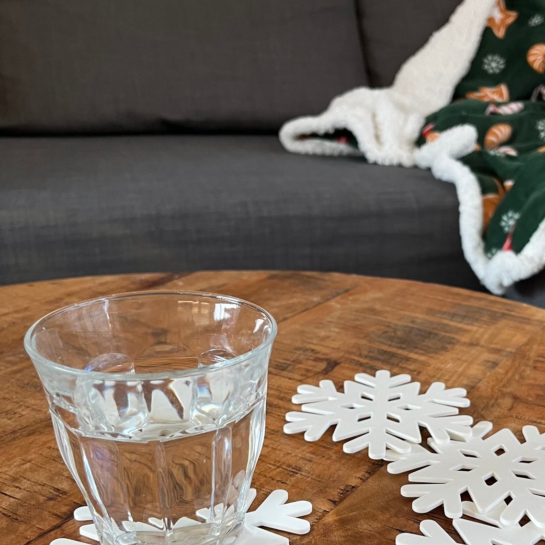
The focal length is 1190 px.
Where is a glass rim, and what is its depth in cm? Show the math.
Position in the image: (148, 375)
Endpoints: (23, 345), (277, 332)
Span in pixels = sqrt((277 - 23)^2 + (345 - 332)^2) = 254 px
Physical span ≈ 8.4 cm
Depth = focal length * physical span / span in pixels = 1190 * 8.4 / 254 = 39.4 cm
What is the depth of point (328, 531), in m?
0.44
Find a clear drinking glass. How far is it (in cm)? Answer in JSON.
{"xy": [158, 418], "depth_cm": 39.9}
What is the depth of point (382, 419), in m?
0.52
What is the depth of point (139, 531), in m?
0.42
